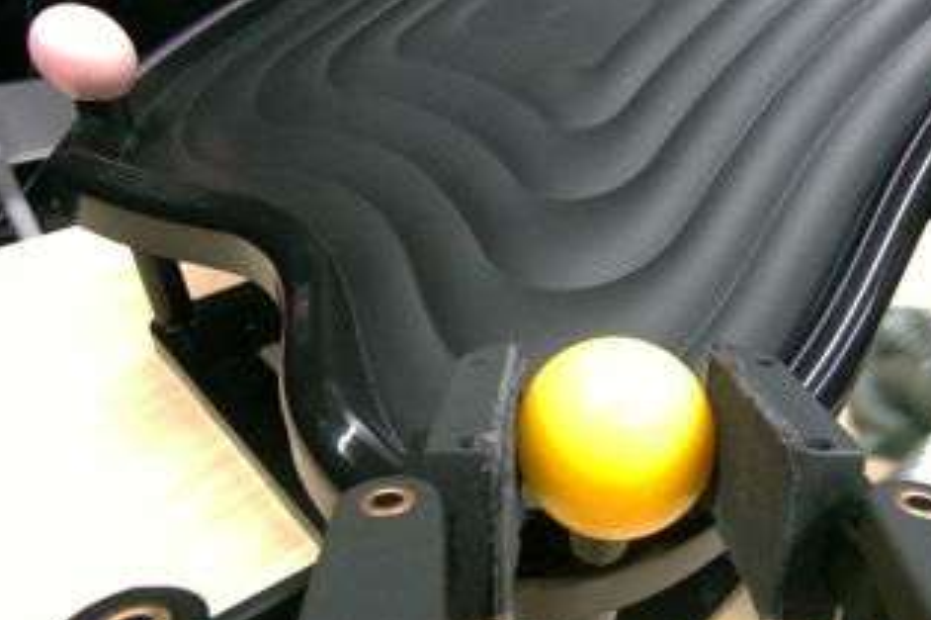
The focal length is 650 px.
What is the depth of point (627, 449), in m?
0.087
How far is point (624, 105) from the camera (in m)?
0.189
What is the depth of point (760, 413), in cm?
8.1
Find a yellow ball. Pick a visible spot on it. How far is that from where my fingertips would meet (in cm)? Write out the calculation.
Where the fingertips would meet: pixel (612, 396), depth ≈ 11.4 cm
Yellow ball: pixel (615, 419), depth ≈ 8.8 cm
Forward = object depth - fingertip depth = 8.8 - 11.4 = -2.6 cm
Right of the fingertips ≈ -0.2 cm
Down from the fingertips ≈ 0.2 cm
Distance = √(forward² + right² + down²) = √((-2.6)² + (-0.2)² + 0.2²) = 2.6 cm
